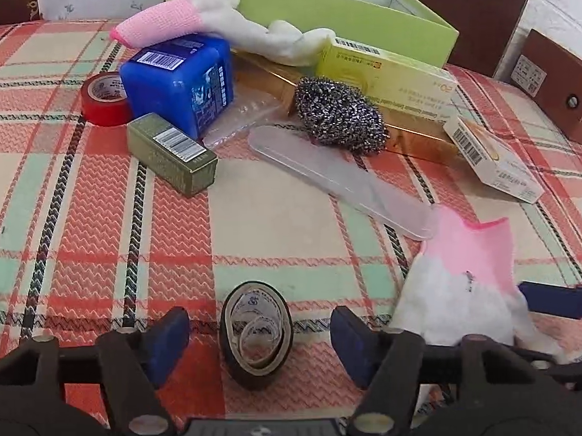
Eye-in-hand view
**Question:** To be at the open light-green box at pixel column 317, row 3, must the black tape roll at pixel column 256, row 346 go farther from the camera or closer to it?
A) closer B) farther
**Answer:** B) farther

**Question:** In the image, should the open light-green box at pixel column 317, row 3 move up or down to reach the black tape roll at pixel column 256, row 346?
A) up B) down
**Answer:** B) down

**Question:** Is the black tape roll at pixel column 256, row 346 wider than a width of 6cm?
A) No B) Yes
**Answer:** A) No

